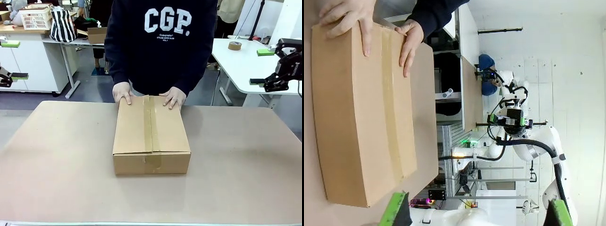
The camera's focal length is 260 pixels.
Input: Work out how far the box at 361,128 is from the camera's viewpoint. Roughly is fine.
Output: 0.4 meters
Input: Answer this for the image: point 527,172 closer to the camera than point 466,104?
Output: no
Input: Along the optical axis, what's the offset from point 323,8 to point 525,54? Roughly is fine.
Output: 2.9 meters
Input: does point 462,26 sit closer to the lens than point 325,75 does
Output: no
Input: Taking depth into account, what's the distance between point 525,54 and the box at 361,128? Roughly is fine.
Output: 3.1 meters
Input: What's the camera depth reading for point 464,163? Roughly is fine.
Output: 2.0 meters
